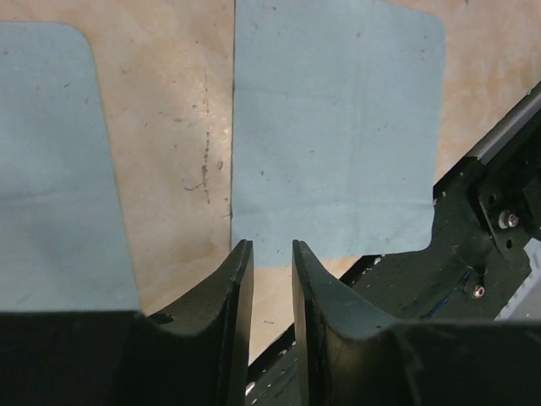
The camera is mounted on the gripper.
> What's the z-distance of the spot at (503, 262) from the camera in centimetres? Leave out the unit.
26.3
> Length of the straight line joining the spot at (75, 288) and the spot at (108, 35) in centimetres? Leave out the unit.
10.2
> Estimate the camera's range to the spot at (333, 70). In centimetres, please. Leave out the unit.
18.9
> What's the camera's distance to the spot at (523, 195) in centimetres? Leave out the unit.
24.8
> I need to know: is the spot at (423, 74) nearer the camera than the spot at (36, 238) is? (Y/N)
N
